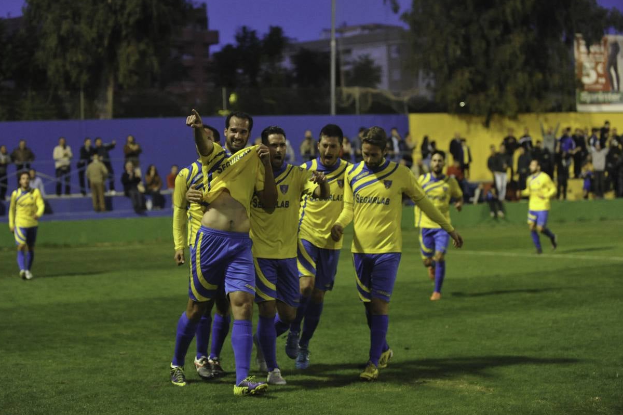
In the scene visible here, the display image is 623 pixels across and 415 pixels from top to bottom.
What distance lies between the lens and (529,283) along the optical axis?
51.7 ft

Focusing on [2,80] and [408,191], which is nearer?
[408,191]

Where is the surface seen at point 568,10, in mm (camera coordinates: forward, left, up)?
(35992, -10253, 7860)

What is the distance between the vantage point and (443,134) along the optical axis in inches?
1429

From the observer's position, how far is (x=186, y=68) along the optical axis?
35121 millimetres

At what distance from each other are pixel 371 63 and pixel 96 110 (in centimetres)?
1219

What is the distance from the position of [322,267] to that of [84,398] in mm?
2794

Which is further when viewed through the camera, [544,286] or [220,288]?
[544,286]

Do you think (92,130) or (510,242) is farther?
(92,130)

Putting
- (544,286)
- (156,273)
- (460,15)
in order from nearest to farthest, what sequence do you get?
(544,286) < (156,273) < (460,15)

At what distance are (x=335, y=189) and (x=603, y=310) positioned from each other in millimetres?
5162

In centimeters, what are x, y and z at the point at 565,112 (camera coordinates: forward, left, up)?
(3481, -981, 367)

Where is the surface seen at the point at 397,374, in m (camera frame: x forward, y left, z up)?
(8.48, -0.81, -1.57)

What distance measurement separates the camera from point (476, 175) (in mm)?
34795

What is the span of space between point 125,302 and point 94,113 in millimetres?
18159

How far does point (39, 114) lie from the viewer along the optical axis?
30.0 m

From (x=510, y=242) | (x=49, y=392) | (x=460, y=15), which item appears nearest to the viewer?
(x=49, y=392)

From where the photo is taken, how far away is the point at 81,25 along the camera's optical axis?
30225 mm

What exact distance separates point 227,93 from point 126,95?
3690 millimetres

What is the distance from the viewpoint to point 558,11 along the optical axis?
36048mm

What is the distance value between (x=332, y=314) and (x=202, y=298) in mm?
5082

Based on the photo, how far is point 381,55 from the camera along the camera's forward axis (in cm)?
3797

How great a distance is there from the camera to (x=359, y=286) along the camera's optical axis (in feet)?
28.3
